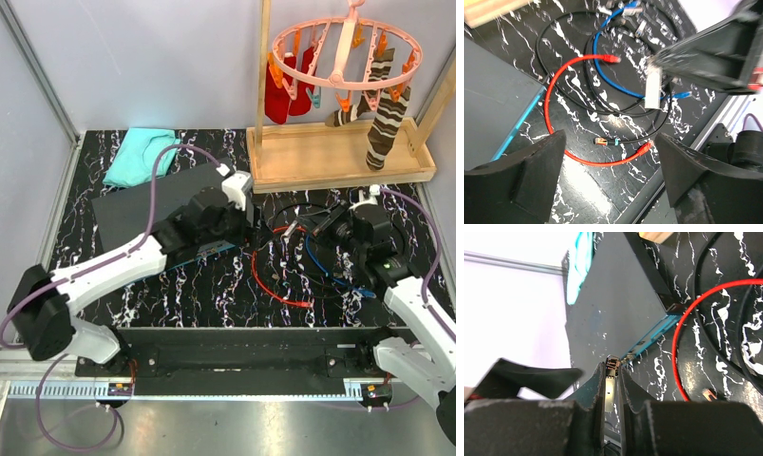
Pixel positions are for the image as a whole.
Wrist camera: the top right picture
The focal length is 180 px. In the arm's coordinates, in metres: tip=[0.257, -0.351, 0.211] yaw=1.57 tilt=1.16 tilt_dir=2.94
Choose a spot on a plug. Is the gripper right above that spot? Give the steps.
Plug: at (681, 95)
Where the gripper would land: (564, 148)
Gap right in the picture ≈ 0.267 m
Gap up in the picture ≈ 0.138 m
Picture right, in the arm's axes = (cos(yaw), sin(yaw)) = (cos(1.57), sin(1.57)) = (0.001, 1.000)
Picture up, in the arm's axes = (-sin(yaw), cos(yaw)) = (-1.000, 0.001)
Move = gap right * picture right + gap up * picture up = 0.267 * (0.001, 1.000) + 0.138 * (-1.000, 0.001) = (-0.138, 0.267) m
New position = tip + move = (0.257, -0.351) + (-0.138, 0.267) = (0.119, -0.084) m
Distance to move = sqrt((-0.138)^2 + 0.267^2) = 0.301 m
Lined up (within 0.02 m)? 0.301 >= 0.02, so no
